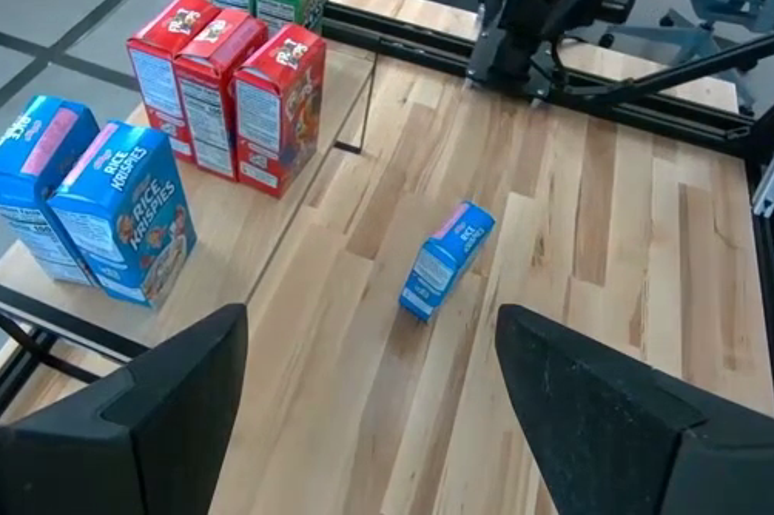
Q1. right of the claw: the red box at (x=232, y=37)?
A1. no

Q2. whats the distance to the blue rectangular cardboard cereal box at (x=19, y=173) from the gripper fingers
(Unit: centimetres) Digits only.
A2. 27.2

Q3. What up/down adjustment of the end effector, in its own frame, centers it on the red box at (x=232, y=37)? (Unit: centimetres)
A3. up by 7.2

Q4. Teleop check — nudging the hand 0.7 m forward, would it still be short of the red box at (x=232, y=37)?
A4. no

